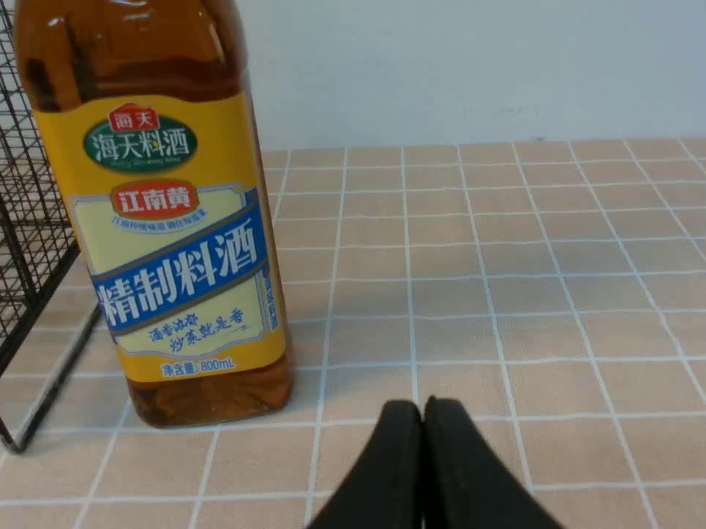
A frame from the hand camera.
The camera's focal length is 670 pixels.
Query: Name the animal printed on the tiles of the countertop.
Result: No animal; the tiles are plain.
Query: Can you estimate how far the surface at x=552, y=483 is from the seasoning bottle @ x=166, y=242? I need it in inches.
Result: 7.5
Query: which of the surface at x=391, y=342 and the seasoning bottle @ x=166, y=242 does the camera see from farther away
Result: surface at x=391, y=342
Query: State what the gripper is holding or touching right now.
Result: Nothing; it is empty.
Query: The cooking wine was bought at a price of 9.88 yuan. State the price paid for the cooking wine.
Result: The cooking wine cost 9.88 yuan.
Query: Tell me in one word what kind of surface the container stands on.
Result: Tiles
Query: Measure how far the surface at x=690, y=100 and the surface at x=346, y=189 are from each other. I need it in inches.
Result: 12.1
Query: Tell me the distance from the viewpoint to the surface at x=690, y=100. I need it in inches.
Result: 21.9
